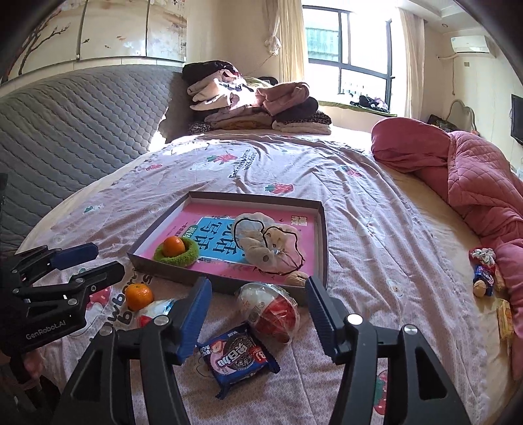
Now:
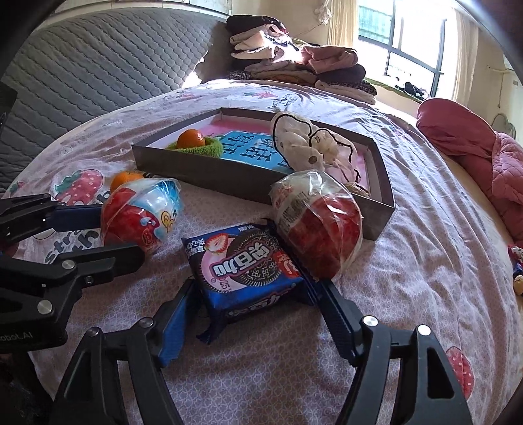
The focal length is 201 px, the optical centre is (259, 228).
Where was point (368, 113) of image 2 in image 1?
[323, 154]
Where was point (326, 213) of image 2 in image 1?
[271, 316]
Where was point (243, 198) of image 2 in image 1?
[222, 294]
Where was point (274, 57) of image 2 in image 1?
[230, 105]
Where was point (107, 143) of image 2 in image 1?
[97, 235]
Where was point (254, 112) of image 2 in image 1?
[218, 194]
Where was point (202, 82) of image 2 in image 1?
[166, 141]
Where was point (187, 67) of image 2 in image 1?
[151, 127]
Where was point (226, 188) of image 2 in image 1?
hidden
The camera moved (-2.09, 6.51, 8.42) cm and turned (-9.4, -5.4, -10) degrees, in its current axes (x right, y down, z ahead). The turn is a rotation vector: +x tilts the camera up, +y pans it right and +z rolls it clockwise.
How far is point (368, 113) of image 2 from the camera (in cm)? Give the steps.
Match in image 1: (323, 154)
Lens distortion: too large to triangulate
Estimated depth ≈ 54.1 cm
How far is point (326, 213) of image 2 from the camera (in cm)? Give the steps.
Match in image 1: (271, 316)
Lens distortion: too large to triangulate
Estimated depth ≈ 10.7 cm
